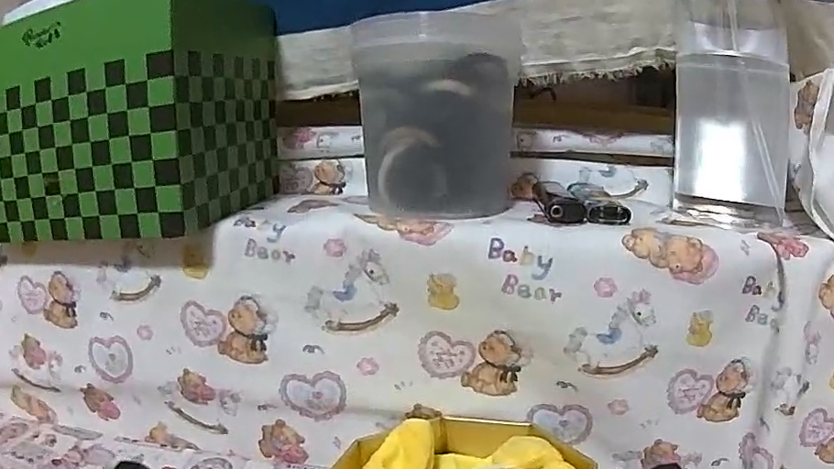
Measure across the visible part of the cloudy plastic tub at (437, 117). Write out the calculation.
Physical span ≈ 7.9 cm
Edges: (360, 115), (512, 115)
Span in pixels = 512 - 360 = 152 px
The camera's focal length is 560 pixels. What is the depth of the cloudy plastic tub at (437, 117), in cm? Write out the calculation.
Distance = focal length * physical span / span in pixels = 560 * 7.9 / 152 = 29.1 cm
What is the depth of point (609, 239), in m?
0.251
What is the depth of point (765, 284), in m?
0.240
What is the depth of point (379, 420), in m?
0.298
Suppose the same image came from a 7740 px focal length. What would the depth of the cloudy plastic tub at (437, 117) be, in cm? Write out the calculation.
Distance = focal length * physical span / span in pixels = 7740 * 7.9 / 152 = 402.3 cm
